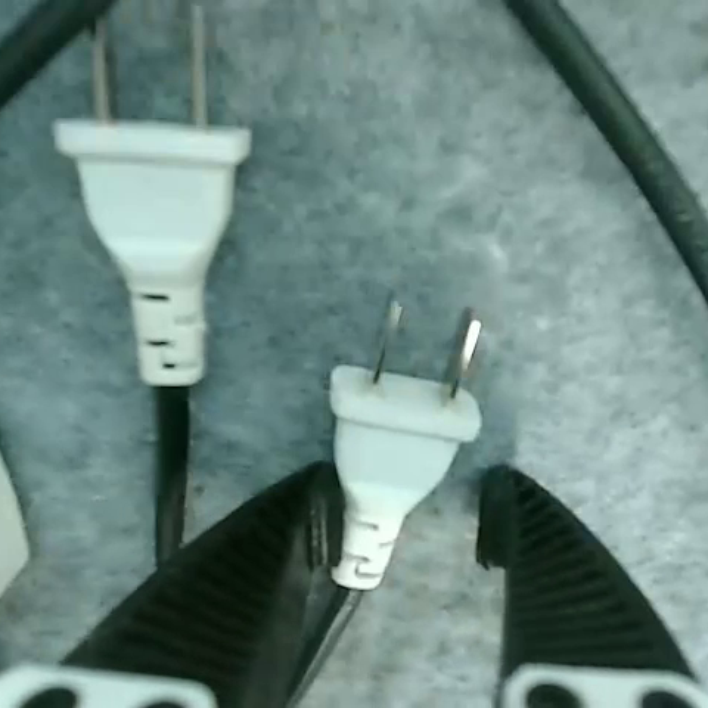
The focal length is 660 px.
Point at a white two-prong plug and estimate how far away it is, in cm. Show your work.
Pixel: (400, 431)
Opposite edges: (335, 446), (459, 446)
Span in pixels = 459 - 335 = 124 px
Physical span ≈ 2.2 cm
Distance = focal length × physical span / span in pixels = 660 × 2.2 / 124 = 11.7 cm
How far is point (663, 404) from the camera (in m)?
0.120
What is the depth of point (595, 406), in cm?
12.1
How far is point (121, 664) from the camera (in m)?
0.080
